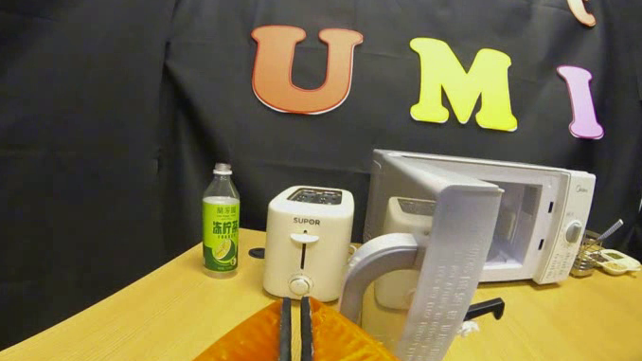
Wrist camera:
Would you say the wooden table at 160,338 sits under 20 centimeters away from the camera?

No.

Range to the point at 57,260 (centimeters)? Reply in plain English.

The point at 57,260 lies at roughly 49.5 centimeters from the camera.

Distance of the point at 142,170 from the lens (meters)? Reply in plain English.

From where the picture was taken, the point at 142,170 is about 0.735 meters away.

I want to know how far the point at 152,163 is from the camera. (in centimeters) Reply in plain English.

The camera is separated from the point at 152,163 by 76.8 centimeters.

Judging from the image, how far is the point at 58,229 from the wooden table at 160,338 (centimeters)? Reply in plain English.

The estimated distance from the wooden table at 160,338 to the point at 58,229 is 50.2 centimeters.

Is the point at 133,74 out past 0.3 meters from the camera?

Yes.

